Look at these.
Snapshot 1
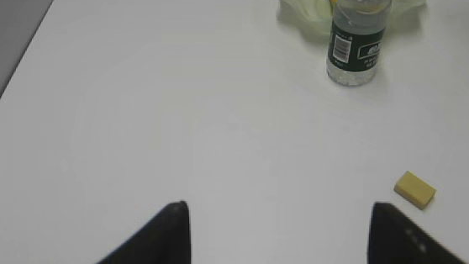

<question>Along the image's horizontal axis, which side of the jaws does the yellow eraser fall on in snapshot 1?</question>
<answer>Right</answer>
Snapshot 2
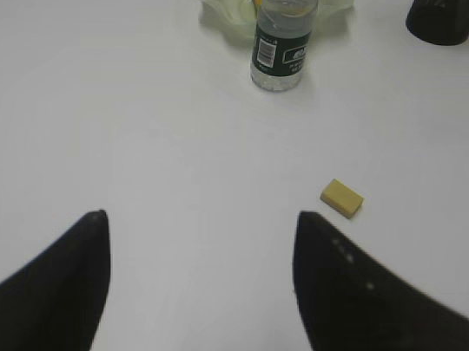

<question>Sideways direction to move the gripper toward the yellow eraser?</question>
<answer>Right</answer>
